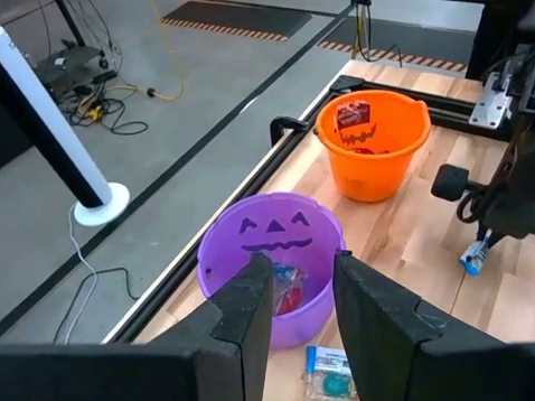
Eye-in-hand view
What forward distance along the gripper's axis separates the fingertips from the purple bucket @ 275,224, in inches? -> About 14.9 in.
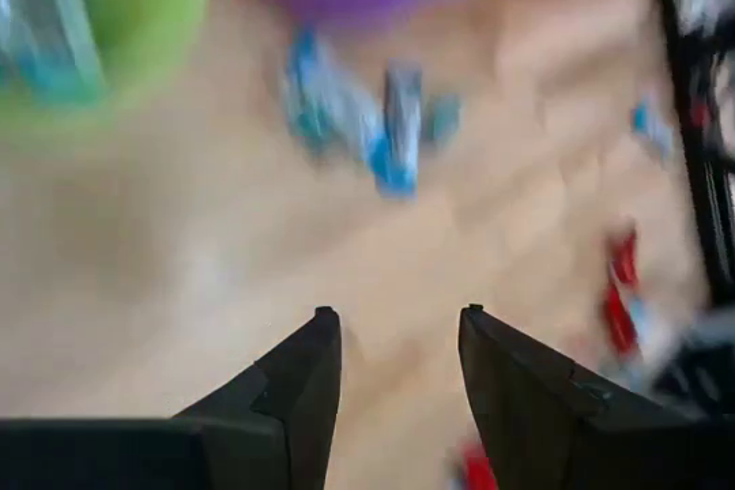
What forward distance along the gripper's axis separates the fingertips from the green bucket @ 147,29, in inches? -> About 7.2 in.
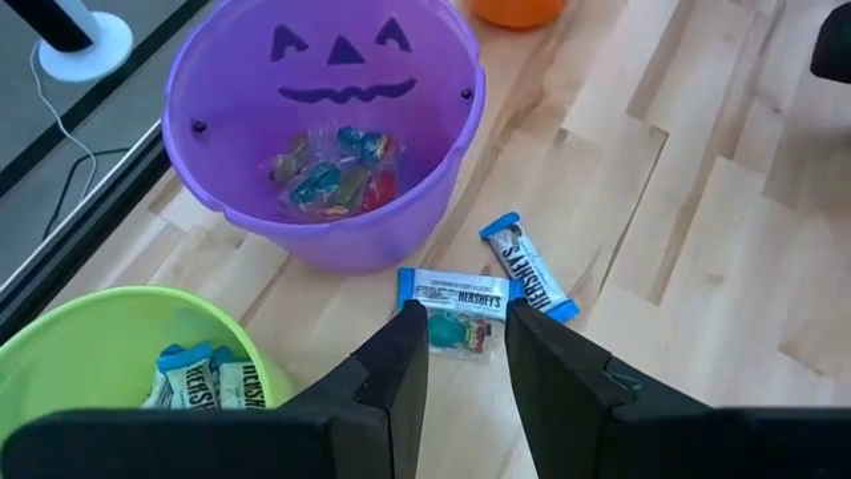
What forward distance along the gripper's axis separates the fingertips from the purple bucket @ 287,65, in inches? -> About 9.3 in.
